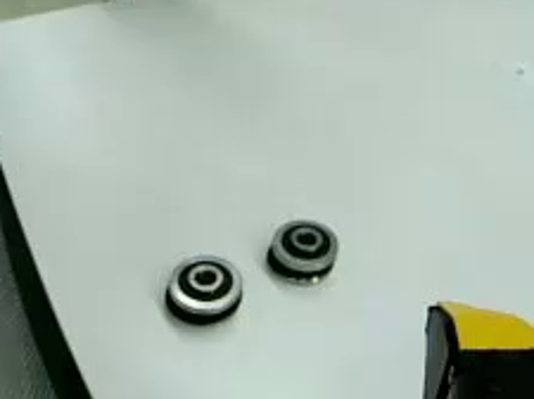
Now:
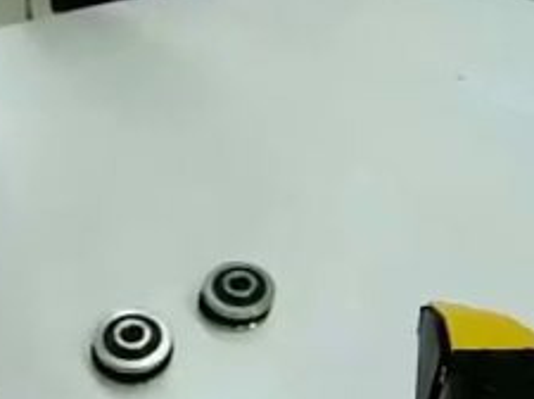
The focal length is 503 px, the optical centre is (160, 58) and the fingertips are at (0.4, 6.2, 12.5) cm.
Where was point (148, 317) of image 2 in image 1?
[220, 263]
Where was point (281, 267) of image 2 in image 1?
[342, 226]
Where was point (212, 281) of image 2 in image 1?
[281, 235]
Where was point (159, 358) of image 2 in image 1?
[229, 302]
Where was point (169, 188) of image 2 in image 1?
[240, 153]
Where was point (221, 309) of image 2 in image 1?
[288, 262]
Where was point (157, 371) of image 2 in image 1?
[227, 314]
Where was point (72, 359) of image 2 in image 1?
[147, 299]
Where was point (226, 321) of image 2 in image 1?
[292, 273]
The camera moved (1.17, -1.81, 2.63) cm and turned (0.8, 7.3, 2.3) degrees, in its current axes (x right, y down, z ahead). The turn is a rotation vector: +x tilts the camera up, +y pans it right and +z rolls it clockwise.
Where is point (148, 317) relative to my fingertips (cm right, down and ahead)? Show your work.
Match in image 1: (220, 263)
Lens distortion: too large to triangulate
Estimated depth: about 24.7 cm
Right of the camera: about -0.7 cm
Down from the camera: about 14.0 cm
Offset = (right, down, depth) - fingertips = (-0.7, 14.0, 24.7) - (0.4, 6.2, 12.5) = (-1.1, 7.8, 12.2) cm
Between the fingers? no
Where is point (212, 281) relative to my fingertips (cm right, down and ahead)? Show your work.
Match in image 1: (281, 235)
Lens distortion: too large to triangulate
Estimated depth: about 27.0 cm
Right of the camera: about 3.0 cm
Down from the camera: about 12.9 cm
Offset = (right, down, depth) - fingertips = (3.0, 12.9, 27.0) - (0.4, 6.2, 12.5) = (2.6, 6.7, 14.5) cm
Between the fingers? no
